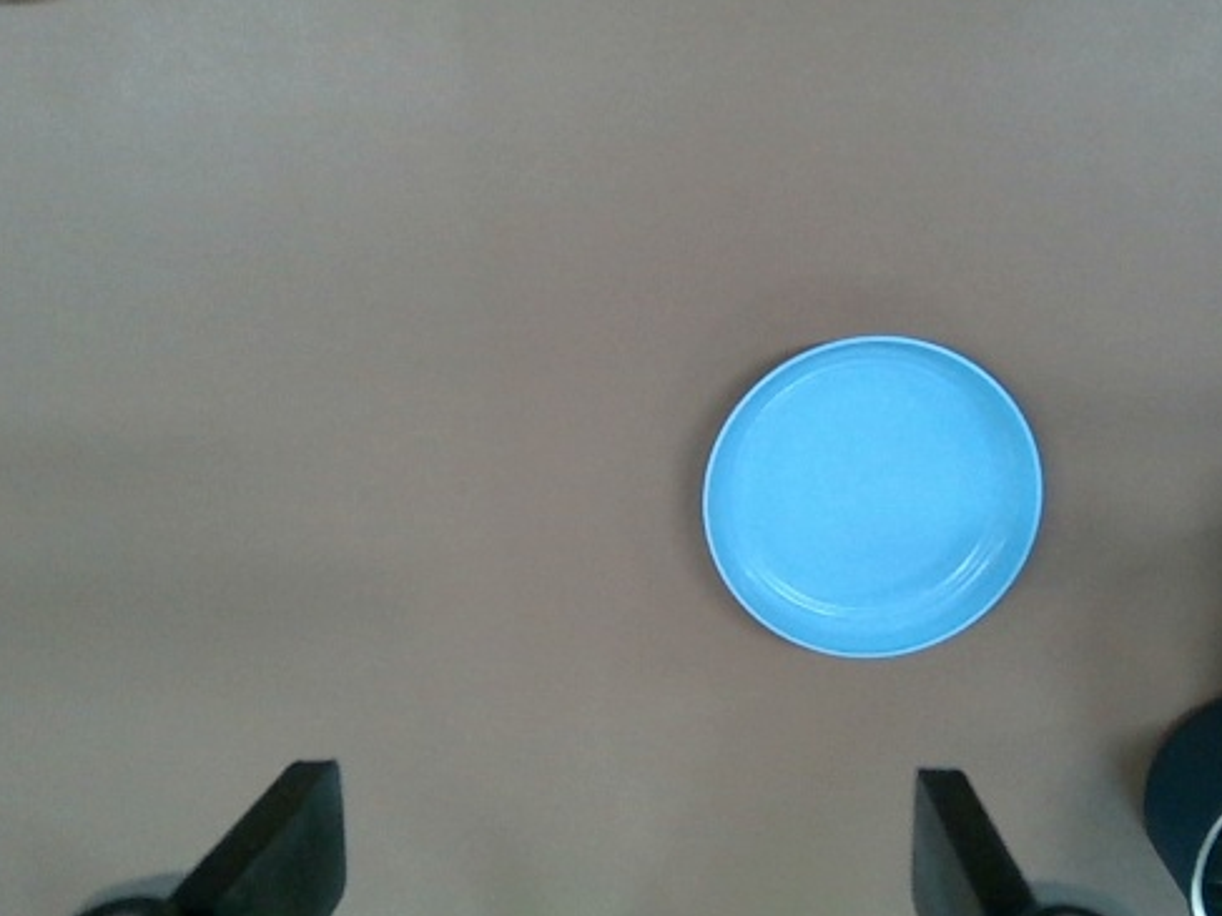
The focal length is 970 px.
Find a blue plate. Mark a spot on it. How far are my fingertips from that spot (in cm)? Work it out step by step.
Where the fingertips would meet: at (637, 791), depth ≈ 16.4 cm
Blue plate: at (876, 470), depth ≈ 58.3 cm
Forward = object depth - fingertip depth = 58.3 - 16.4 = 41.9 cm
Right of the fingertips ≈ 11.6 cm
Down from the fingertips ≈ -4.0 cm
Distance = √(forward² + right² + down²) = √(41.9² + 11.6² + (-4.0)²) = 43.7 cm
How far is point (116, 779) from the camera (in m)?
0.650
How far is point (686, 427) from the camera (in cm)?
58.4
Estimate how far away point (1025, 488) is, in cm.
57.6
